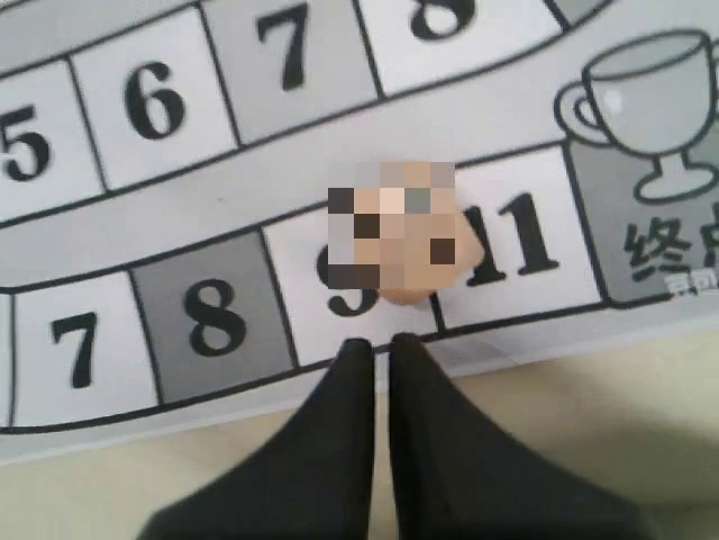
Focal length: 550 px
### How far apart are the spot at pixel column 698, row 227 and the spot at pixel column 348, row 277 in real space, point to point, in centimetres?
9.7 centimetres.

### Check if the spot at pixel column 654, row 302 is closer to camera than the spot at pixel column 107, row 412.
Yes.

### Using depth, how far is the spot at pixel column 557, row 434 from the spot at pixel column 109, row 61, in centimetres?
17.7 centimetres.

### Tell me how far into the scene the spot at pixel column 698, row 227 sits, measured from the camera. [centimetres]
15.2 centimetres.

